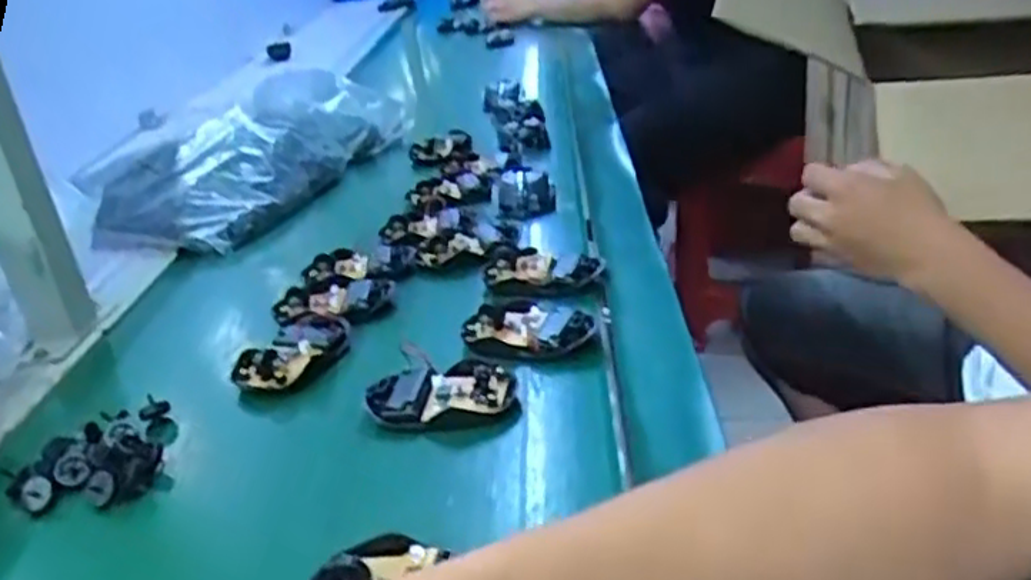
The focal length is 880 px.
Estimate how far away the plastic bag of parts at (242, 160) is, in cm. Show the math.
Edge pixels: (93, 244), (401, 103)
Actual size ≈ 38.6 cm
Apparent size = √((401 - 93)² + (244 - 103)²) = 339 px
Distance from the camera = focal length · actual size / apparent size = 880 · 38.6 / 339 = 100.2 cm
